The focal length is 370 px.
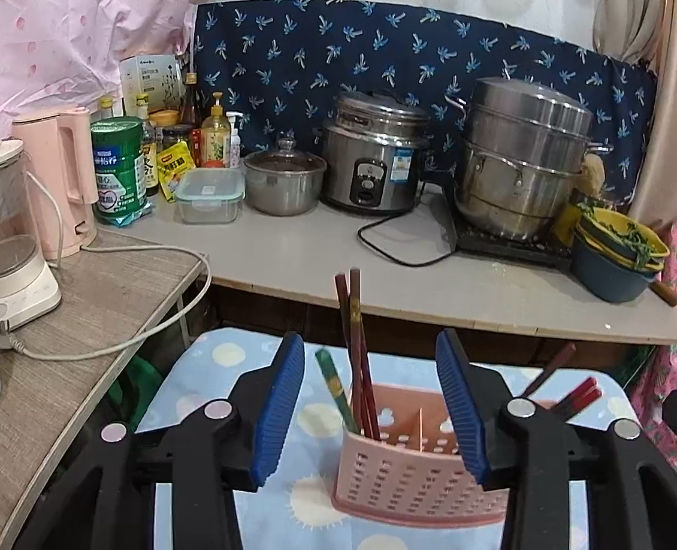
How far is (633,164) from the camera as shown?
781 mm

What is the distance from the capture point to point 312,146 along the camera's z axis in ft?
3.49

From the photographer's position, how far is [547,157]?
60.3cm

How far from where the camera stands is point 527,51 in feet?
2.56

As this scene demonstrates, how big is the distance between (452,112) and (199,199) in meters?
0.71

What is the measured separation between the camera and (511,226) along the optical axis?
699mm

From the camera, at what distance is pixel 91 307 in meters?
0.43

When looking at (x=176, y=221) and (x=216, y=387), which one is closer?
(x=216, y=387)

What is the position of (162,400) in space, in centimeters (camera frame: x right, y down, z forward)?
(-22.1, 16.0, 40.7)

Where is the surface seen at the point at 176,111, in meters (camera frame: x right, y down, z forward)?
(-0.470, -0.450, 0.899)

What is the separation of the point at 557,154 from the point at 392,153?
34.9 cm

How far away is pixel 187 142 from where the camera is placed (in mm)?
836

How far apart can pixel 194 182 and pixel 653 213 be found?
1.27 metres

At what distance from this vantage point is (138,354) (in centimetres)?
66.6

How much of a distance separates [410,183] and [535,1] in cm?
76.3

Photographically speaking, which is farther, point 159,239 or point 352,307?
point 159,239

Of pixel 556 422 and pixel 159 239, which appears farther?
pixel 159 239
